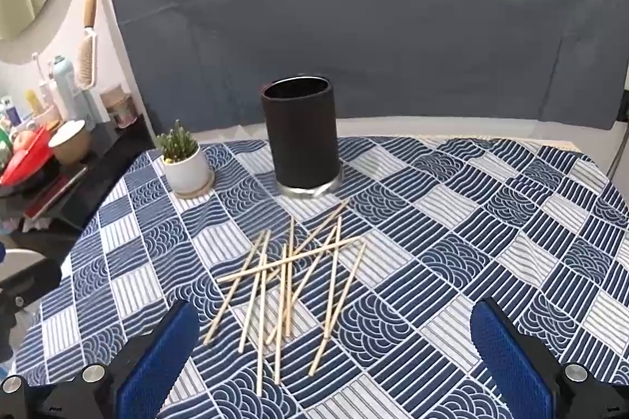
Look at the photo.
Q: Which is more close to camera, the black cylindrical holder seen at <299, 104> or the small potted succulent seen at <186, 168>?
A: The black cylindrical holder.
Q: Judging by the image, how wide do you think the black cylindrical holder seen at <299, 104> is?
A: Around 10.0 centimetres.
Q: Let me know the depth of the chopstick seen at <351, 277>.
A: Around 40.0 centimetres.
